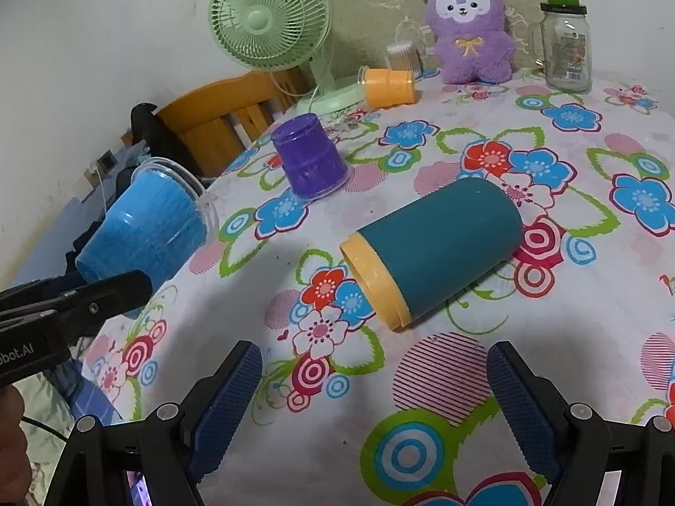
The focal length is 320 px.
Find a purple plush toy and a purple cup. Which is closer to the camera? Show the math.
Purple plush toy: pixel (466, 11), depth ≈ 37.8 cm
Purple cup: pixel (313, 165), depth ≈ 30.9 cm
Compare the depths: 30.9 < 37.8
Closer to the camera: purple cup
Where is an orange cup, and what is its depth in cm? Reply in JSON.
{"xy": [385, 88], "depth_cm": 42.9}
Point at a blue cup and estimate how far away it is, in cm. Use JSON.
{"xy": [164, 217], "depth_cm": 15.3}
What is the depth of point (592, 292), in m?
0.174
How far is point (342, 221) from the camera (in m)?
0.298
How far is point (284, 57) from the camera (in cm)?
43.8
